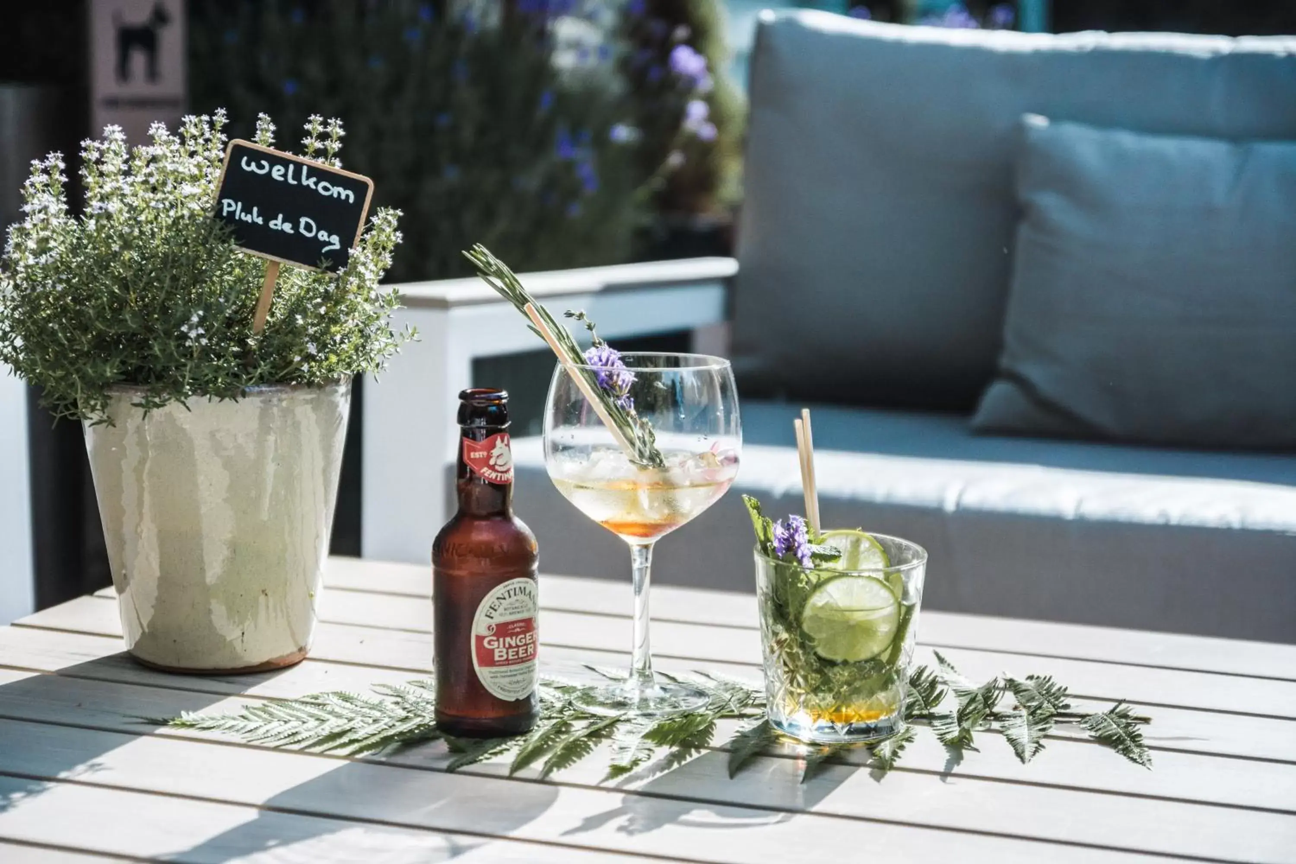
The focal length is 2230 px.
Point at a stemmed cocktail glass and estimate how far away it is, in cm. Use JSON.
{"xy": [646, 483], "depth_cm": 132.4}
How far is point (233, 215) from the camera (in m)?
1.364
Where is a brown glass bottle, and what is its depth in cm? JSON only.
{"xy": [484, 587], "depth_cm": 128.3}
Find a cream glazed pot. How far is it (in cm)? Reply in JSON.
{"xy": [220, 521], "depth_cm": 137.5}
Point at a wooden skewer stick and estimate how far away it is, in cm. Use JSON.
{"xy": [581, 381], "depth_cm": 131.5}
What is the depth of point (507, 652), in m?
1.285
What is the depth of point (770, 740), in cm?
131.0
